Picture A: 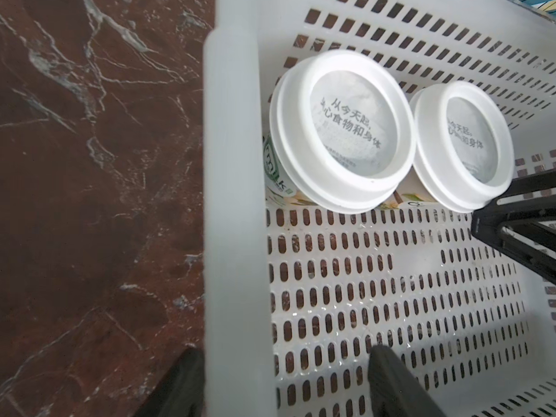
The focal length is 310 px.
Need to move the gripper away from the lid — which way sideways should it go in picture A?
Left.
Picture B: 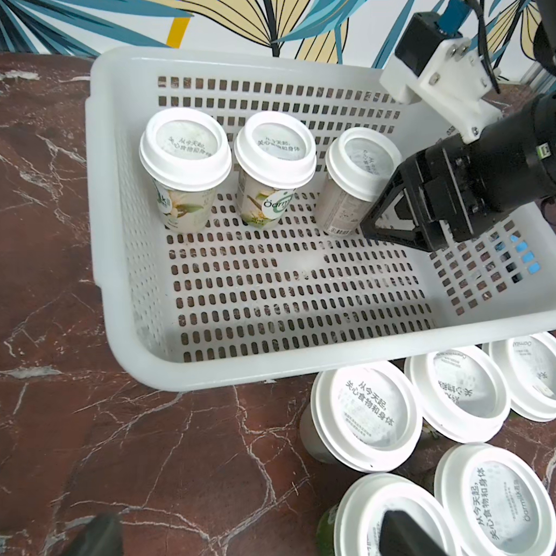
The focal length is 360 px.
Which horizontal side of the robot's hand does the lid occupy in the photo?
Left.
